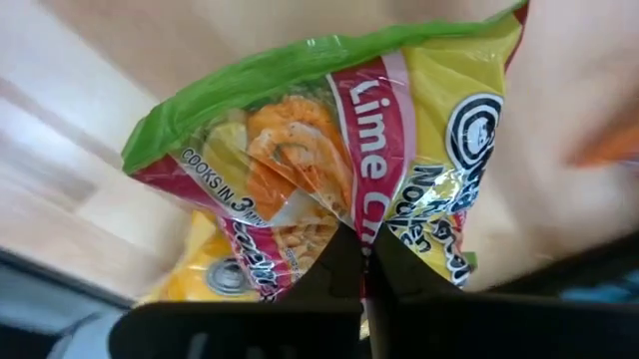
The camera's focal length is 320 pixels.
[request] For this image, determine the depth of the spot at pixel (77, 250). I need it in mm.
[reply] about 185 mm
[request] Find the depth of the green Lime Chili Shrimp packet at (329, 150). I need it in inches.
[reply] about 3.7 in
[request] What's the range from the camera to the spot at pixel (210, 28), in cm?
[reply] about 11.2 cm
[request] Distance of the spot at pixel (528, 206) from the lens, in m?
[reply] about 0.188 m
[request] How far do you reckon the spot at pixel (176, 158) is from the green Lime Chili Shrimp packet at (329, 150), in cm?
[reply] about 4.5 cm
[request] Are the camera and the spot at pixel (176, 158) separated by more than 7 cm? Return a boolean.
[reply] true
